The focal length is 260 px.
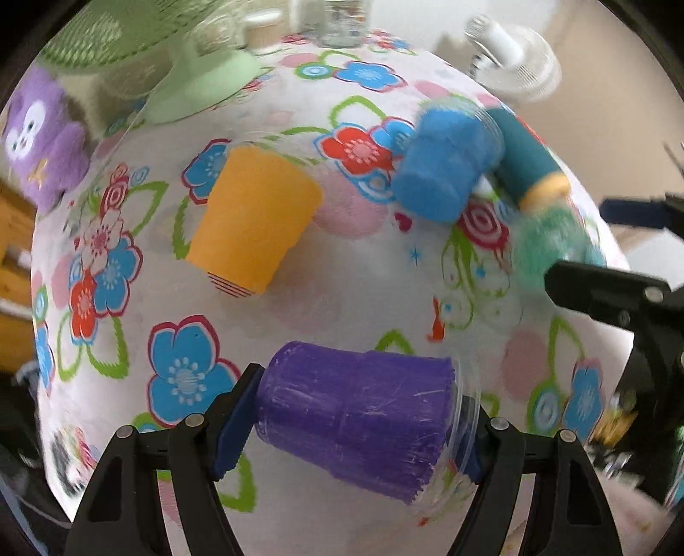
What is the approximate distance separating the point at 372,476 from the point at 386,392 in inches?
1.28

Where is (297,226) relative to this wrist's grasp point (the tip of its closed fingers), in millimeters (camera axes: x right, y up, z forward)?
(-27, 76, 14)

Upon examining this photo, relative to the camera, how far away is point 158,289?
0.552 feet

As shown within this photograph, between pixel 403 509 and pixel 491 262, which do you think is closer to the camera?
pixel 403 509

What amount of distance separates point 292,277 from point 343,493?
0.507ft

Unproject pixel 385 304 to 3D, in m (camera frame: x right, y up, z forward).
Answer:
(0.027, -0.004, 0.175)

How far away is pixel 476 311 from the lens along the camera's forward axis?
0.177 m

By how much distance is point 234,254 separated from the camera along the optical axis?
0.406ft

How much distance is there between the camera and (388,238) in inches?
7.33

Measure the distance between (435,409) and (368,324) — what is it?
0.099 meters

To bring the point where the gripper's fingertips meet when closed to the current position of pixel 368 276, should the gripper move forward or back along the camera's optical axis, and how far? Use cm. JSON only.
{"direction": "forward", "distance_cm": 4.8}

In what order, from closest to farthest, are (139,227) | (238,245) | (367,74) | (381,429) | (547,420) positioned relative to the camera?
(381,429), (238,245), (547,420), (139,227), (367,74)

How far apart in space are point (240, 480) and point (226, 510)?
34mm

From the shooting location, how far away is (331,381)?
0.292ft

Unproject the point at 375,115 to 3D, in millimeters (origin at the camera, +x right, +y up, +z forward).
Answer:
(32, 188, 220)

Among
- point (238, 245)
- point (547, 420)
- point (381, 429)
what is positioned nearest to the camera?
point (381, 429)

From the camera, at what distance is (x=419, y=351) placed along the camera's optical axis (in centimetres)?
16.8

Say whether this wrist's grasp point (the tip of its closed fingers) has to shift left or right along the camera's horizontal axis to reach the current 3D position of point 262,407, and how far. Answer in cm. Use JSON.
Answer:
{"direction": "left", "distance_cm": 3.1}

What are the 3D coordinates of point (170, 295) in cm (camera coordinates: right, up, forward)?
(-13.2, 0.2, 16.8)

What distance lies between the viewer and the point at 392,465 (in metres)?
0.074

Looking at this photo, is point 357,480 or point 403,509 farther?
point 403,509

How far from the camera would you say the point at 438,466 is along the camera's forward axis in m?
0.070

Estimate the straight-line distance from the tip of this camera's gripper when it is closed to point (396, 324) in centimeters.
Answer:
5.7

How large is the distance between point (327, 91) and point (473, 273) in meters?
0.248

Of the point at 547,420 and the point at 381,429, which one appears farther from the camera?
the point at 547,420

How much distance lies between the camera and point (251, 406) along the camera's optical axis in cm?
8.9

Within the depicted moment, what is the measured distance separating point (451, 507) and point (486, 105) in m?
0.451
